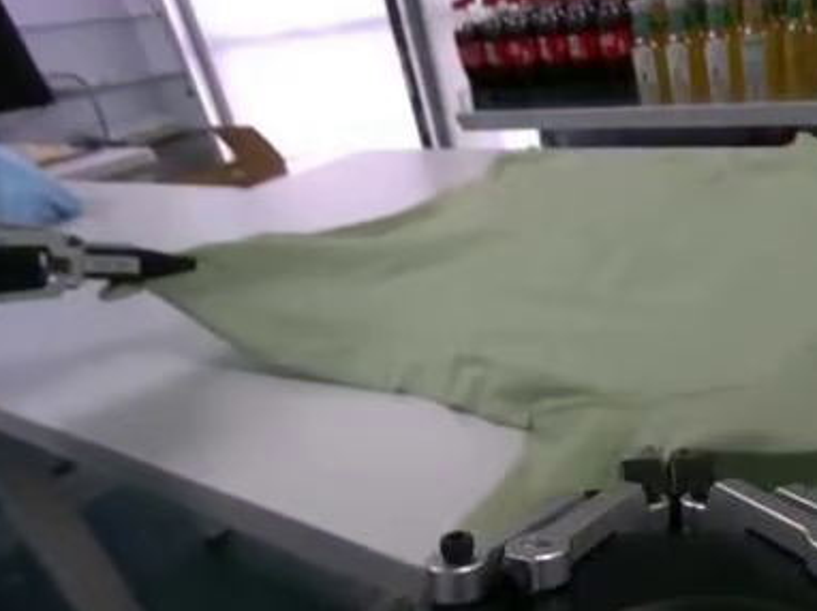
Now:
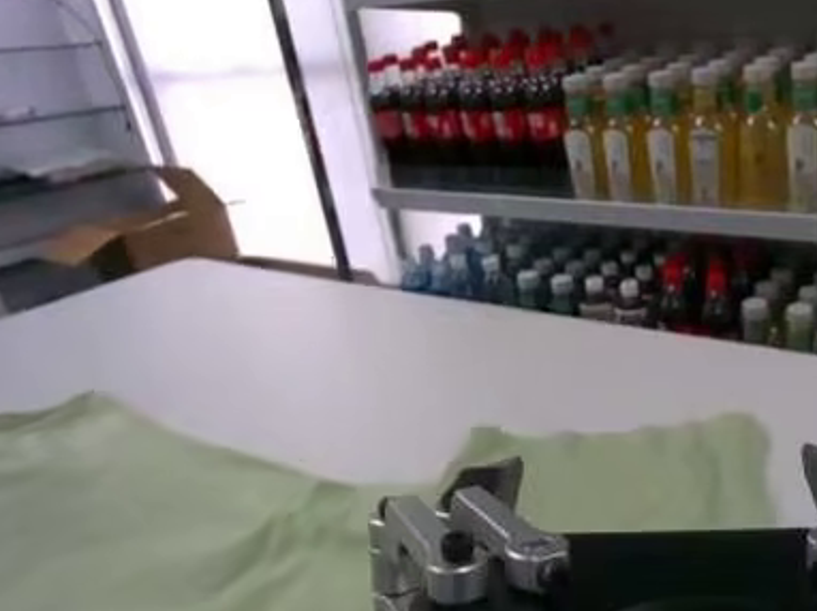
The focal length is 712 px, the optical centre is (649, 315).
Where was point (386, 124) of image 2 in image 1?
[469, 55]
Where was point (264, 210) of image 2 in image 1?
[320, 163]
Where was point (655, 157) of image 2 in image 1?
[712, 63]
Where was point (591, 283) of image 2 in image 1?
hidden
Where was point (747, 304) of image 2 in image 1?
hidden
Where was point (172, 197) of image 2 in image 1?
[231, 157]
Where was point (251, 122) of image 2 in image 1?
[306, 80]
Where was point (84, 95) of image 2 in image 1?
[144, 63]
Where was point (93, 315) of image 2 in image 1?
[316, 183]
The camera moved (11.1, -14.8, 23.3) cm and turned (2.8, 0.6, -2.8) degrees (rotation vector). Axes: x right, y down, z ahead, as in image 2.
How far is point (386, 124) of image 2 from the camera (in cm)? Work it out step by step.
In image 1: (469, 55)
Lens distortion: small
Without the rotation = (469, 55) rotated by (-2.8, -0.6, 2.8) degrees = (476, 85)
Disparity in x = 476 − 386 = 90 px
Pixels from centre = 476 − 649 = -173 px
Depth = (focal length × move right − pixels from centre × move ahead) ÷ disparity = (712 × 11.1 − (-173) × 23.3) ÷ 90 = (7903.2 − (-4030.9)) ÷ 90 = 11934.1 ÷ 90 = 132.6 cm
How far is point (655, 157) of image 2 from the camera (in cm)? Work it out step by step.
In image 1: (712, 63)
Lens distortion: small
Without the rotation = (712, 63) rotated by (-2.8, -0.6, 2.8) degrees = (715, 105)
Disparity in x = 715 − 655 = 60 px
Pixels from centre = 715 − 649 = 66 px
Depth = (focal length × move right − pixels from centre × move ahead) ÷ disparity = (712 × 11.1 − 66 × 23.3) ÷ 60 = (7903.2 − 1537.8) ÷ 60 = 6365.4 ÷ 60 = 106.1 cm
